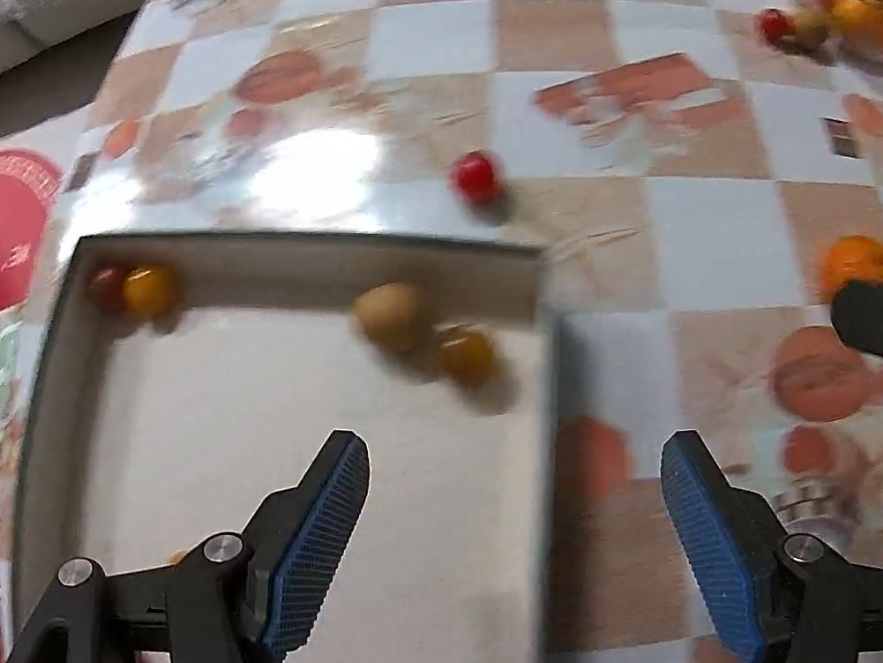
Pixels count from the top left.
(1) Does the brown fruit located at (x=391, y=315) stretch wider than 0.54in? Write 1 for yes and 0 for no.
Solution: 1
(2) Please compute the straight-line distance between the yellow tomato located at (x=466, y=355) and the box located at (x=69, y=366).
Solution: About 7.0in.
